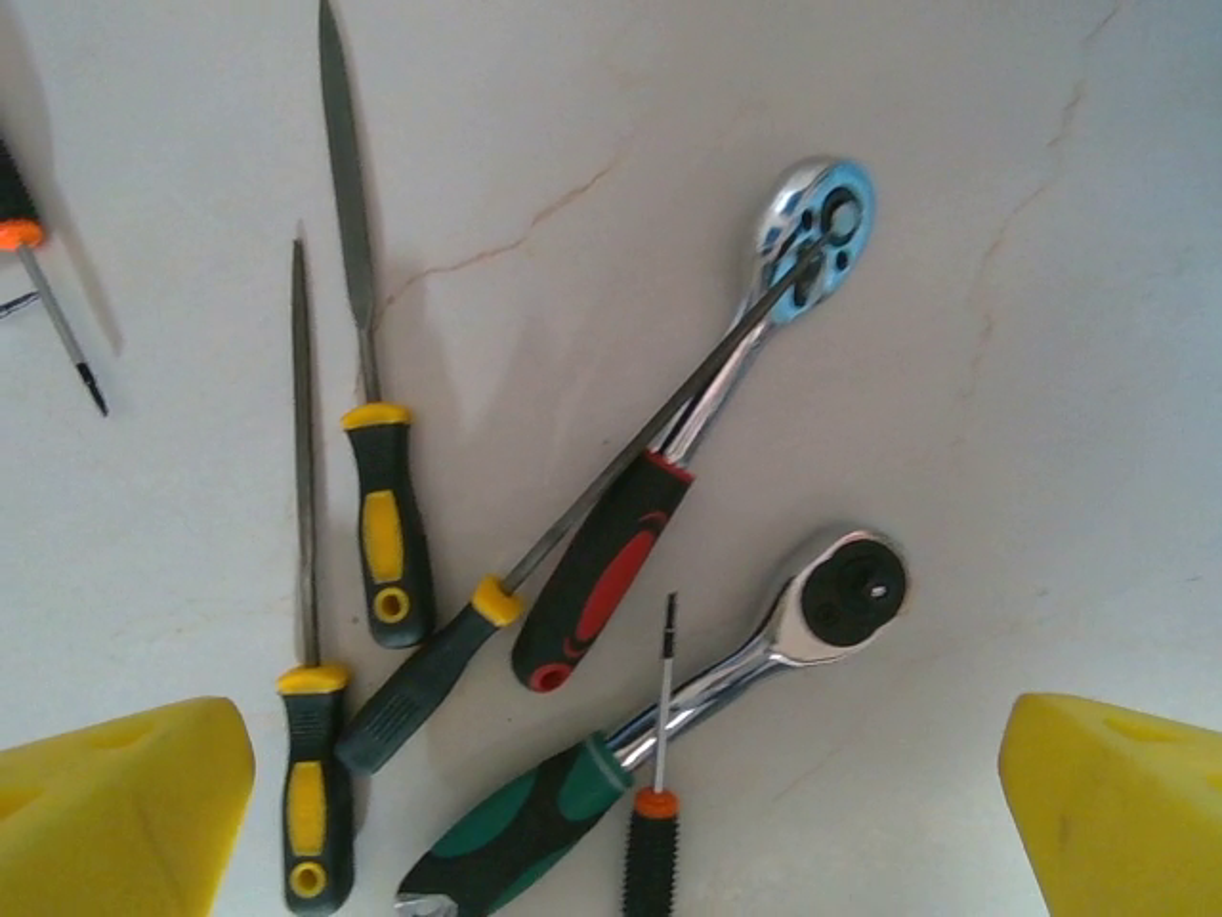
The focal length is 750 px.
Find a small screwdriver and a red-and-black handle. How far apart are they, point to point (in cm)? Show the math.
Small screwdriver: at (23, 234), depth ~ 19.4 cm
Red-and-black handle: at (604, 558), depth ~ 18.0 cm
Difference in the image plane ~ 17.2 cm
Depth difference = 19.4 - 18.0 = 1.4 cm
Distance = sqrt(difference in the image plane**2 + depth difference**2) = sqrt(17.2**2 + 1.4**2) = 17.3 cm
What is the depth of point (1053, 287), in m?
0.195
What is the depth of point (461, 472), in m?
0.197
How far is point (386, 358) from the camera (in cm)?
19.8
